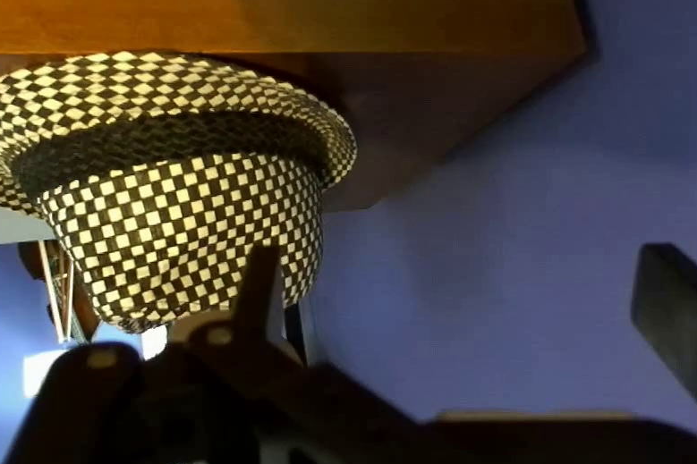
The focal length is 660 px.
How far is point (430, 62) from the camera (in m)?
0.366
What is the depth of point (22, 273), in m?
4.858
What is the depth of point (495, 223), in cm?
53.3
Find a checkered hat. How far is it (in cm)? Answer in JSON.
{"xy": [170, 153], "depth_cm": 33.6}
